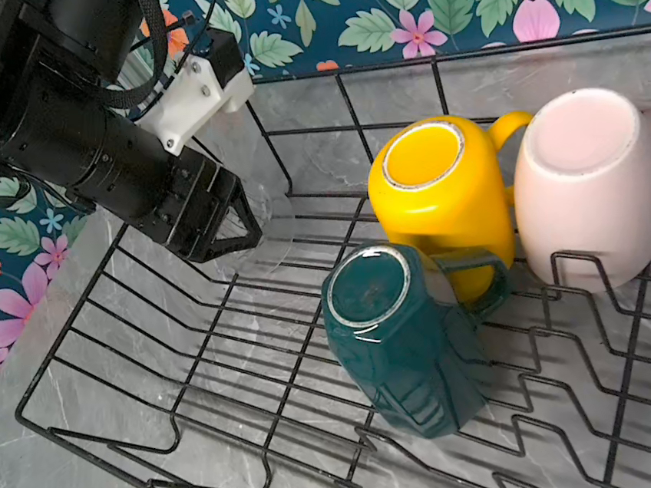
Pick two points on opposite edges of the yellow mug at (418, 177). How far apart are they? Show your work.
True span ~ 8.2 cm
Opposite edges: (370, 172), (506, 188)
Span in the image = sqrt((506 - 370)**2 + (188 - 172)**2) = 137 px
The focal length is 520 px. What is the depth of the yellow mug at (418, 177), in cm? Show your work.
Depth = focal length * true span / span in the image = 520 * 8.2 / 137 = 31.1 cm
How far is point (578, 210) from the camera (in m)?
0.27
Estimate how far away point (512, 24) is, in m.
0.51
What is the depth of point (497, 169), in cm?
31.2
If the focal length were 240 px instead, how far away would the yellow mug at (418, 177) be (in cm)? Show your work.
Depth = focal length * true span / span in the image = 240 * 8.2 / 137 = 14.4 cm
